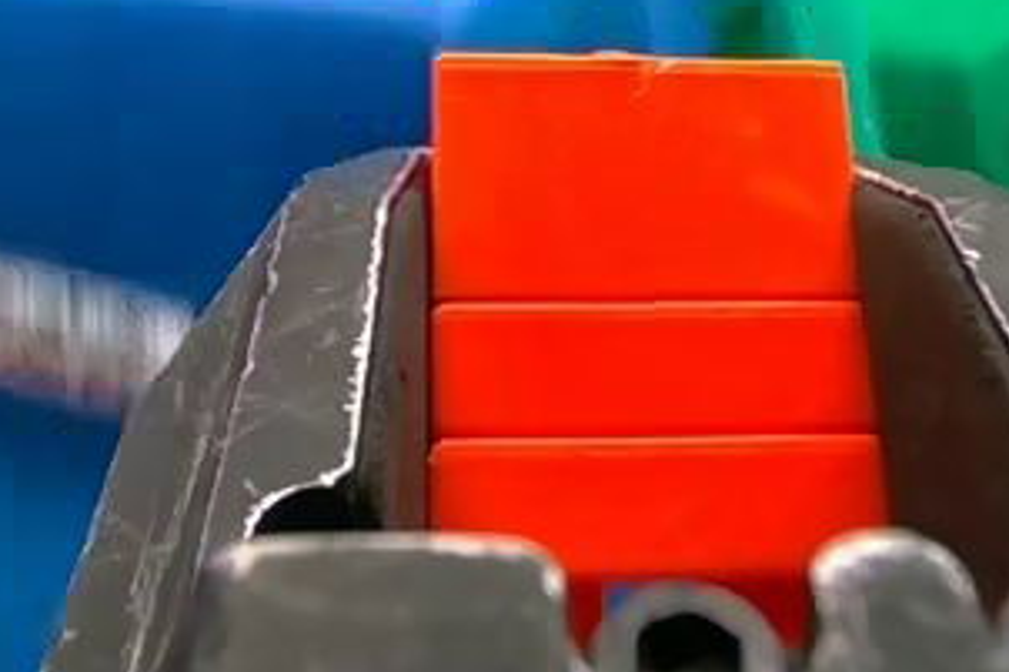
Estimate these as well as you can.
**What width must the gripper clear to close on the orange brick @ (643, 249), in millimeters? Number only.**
17

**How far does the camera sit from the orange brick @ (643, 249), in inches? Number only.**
3.6

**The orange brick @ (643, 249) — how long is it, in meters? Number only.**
0.029

